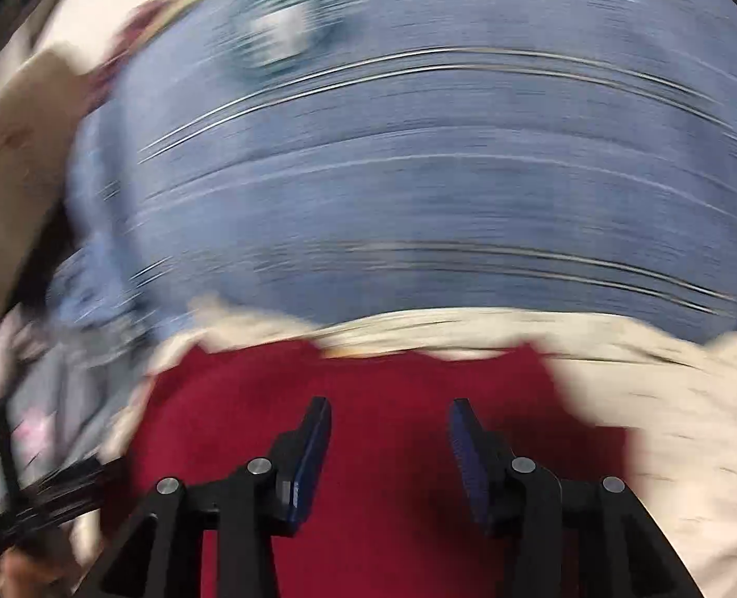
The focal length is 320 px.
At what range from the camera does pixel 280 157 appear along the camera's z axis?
0.29m

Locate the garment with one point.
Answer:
(379, 485)

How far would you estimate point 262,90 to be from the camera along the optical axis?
26.6 cm

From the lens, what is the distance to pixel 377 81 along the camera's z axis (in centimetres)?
22.9

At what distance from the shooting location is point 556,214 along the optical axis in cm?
21.2

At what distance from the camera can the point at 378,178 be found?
261mm

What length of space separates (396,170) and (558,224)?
13.9 cm

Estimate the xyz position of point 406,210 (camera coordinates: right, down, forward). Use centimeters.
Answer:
(3.1, -7.5, 26.2)

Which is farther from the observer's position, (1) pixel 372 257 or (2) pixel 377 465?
(1) pixel 372 257

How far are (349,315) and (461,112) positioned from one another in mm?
220

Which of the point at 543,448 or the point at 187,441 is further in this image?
the point at 187,441

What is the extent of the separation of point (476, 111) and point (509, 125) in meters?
0.03

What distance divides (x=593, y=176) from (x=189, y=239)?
44.1 cm

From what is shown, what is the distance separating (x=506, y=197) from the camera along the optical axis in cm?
22.5

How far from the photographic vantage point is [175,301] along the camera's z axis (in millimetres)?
422

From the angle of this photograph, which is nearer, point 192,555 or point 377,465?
point 192,555

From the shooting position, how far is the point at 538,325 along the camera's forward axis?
23.8cm

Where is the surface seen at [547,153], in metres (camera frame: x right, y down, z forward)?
(0.134, -0.114, 0.199)
